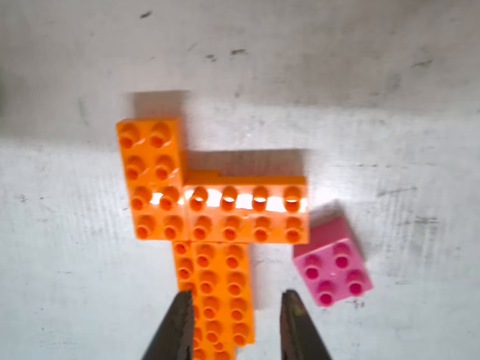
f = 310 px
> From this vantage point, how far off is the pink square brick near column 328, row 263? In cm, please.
Roughly 16.1 cm.
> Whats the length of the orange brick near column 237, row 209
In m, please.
0.061 m.
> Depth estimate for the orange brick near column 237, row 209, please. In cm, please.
It's 15.6 cm away.
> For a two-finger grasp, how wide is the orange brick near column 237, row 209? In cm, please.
Looks like 3.2 cm.
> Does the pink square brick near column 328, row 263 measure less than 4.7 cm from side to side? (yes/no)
yes
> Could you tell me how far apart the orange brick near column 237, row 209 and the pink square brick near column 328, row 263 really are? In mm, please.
About 55 mm, straight-line.
